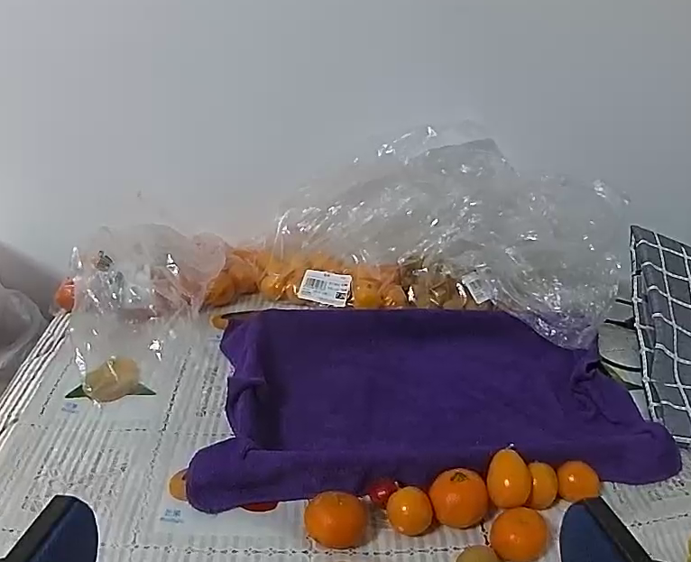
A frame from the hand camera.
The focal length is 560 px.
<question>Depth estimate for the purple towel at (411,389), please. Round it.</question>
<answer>about 50cm</answer>
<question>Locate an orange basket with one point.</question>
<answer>not in view</answer>
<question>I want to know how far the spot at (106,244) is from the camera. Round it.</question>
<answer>about 58cm</answer>
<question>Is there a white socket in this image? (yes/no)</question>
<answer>no</answer>
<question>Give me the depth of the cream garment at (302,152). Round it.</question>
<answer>not visible</answer>
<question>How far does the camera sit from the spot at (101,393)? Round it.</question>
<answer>about 47cm</answer>
